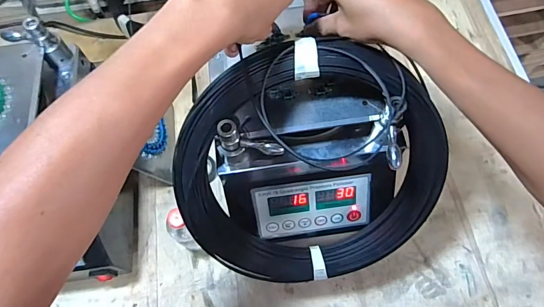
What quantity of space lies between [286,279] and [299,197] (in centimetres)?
10.7

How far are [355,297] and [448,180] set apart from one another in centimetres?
25.8

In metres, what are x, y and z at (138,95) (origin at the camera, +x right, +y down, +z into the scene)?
(-0.086, -0.038, 0.244)

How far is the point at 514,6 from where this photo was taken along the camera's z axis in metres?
1.26

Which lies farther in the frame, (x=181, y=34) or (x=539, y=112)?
(x=539, y=112)

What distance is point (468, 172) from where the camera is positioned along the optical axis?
659mm

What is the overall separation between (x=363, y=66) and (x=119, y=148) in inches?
9.34

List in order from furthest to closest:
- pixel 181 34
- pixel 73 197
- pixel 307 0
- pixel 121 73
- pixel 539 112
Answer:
pixel 307 0 > pixel 539 112 > pixel 181 34 > pixel 121 73 > pixel 73 197

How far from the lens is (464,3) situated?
0.81 metres

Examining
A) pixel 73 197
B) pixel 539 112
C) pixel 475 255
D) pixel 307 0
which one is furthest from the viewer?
pixel 475 255

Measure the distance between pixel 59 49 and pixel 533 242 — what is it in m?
0.76

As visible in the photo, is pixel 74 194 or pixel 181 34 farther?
pixel 181 34

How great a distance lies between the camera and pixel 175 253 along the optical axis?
63.2 cm

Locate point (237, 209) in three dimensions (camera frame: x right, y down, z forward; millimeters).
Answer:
(-46, 75, 508)

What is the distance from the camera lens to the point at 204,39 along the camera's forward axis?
27.4cm

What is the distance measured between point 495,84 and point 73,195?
33.0 cm

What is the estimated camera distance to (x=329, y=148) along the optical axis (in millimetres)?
438

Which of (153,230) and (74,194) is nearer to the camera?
(74,194)

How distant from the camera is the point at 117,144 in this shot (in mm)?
235

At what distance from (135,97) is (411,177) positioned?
0.35 m

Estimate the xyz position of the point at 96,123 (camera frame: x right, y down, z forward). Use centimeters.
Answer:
(-10.4, -1.8, 22.6)

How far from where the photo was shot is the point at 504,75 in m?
0.32

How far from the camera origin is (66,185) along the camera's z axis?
21.3 cm
